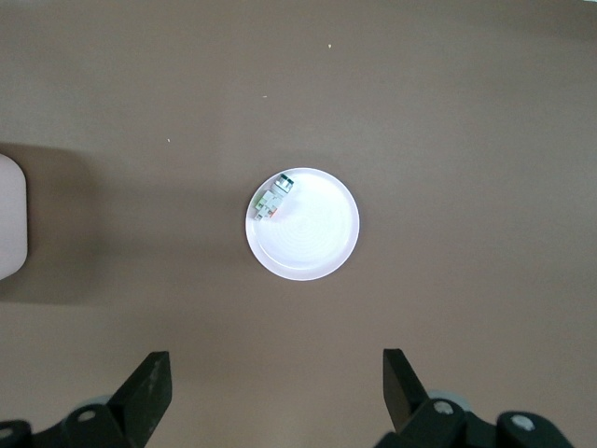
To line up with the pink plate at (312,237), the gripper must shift right.
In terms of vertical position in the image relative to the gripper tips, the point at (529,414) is further down.
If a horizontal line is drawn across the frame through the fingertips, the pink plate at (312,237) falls above it.
